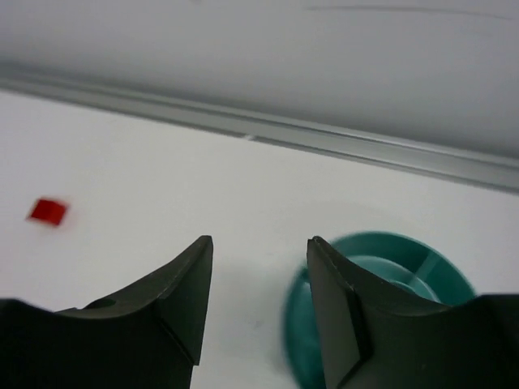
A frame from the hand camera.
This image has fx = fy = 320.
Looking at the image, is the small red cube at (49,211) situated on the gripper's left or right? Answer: left
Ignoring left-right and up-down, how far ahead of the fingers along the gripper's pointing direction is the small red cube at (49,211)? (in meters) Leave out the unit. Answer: 0.175
